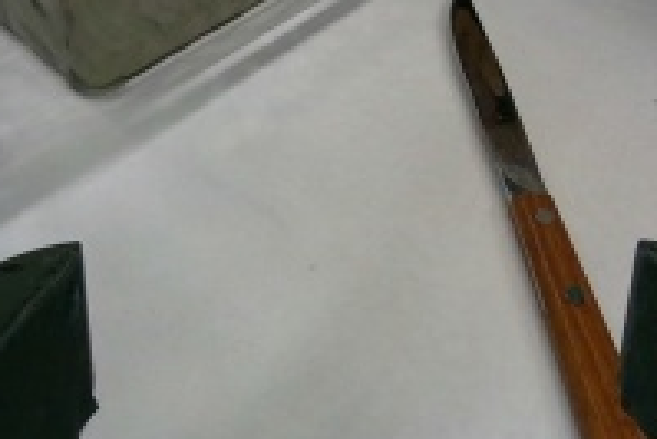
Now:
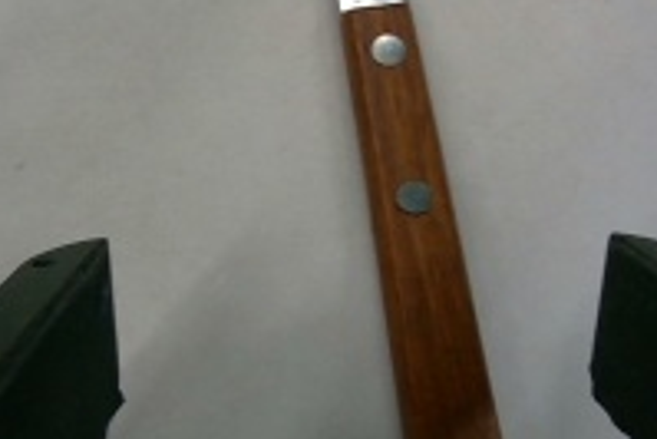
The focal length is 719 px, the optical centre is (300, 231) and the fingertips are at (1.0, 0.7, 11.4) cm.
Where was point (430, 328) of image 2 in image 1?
[598, 370]
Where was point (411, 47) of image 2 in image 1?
[556, 216]
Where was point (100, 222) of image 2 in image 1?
[365, 305]
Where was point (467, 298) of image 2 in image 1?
[615, 353]
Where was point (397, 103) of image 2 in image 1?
[554, 243]
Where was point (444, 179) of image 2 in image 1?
[588, 287]
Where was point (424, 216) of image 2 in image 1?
[581, 305]
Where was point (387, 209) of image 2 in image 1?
[558, 301]
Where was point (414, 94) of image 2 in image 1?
[563, 239]
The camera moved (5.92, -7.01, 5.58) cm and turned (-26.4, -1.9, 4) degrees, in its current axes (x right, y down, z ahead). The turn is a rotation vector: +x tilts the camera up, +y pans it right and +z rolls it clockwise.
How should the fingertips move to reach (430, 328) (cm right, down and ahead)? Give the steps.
Same point in image 1: (598, 370)
Lens distortion: small
Corrected for the turn = (598, 370) rotated by (26.4, 1.9, -4) degrees = (632, 9)
Parallax in y = 9 - 328 = -319 px
Pixels from centre = 9 - 231 = -222 px
Depth = (focal length · move down - pixels from centre · move ahead) / parallax = (719 · (-7.01) - (-222) · 5.58) / (-319) = (-5040.19 - (-1238.76)) / (-319) = -3801.43 / (-319) = 11.9 cm
Right of the camera = (x - centre x) · depth / focal length = (430 - 300) · 11.9 / 719 = 2.2 cm
Down from the camera = (y - centre y) · depth / focal length = (328 - 231) · 11.9 / 719 = 1.6 cm
From the fingertips = (right, down, depth) - fingertips = (2.2, 1.6, 11.9) - (1.0, 0.7, 11.4) = (1.2, 0.9, 0.5) cm
Between the fingers? yes
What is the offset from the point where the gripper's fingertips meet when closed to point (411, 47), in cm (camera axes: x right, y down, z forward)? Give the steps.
Same point in image 1: (556, 216)
Lens distortion: small
Corrected for the turn = (556, 216) rotated by (26.4, 1.9, -4) degrees = (606, -171)
Parallax in y = -171 - 47 = -218 px
Pixels from centre = -171 - 231 = -402 px
Depth = (focal length · move down - pixels from centre · move ahead) / parallax = (719 · (-7.01) - (-402) · 5.58) / (-218) = (-5040.19 - (-2243.16)) / (-218) = -2797.03 / (-218) = 12.8 cm
Right of the camera = (x - centre x) · depth / focal length = (411 - 300) · 12.8 / 719 = 2.0 cm
Down from the camera = (y - centre y) · depth / focal length = (47 - 231) · 12.8 / 719 = -3.3 cm
From the fingertips = (right, down, depth) - fingertips = (2.0, -3.3, 12.8) - (1.0, 0.7, 11.4) = (1.0, -4.0, 1.4) cm
Between the fingers? no
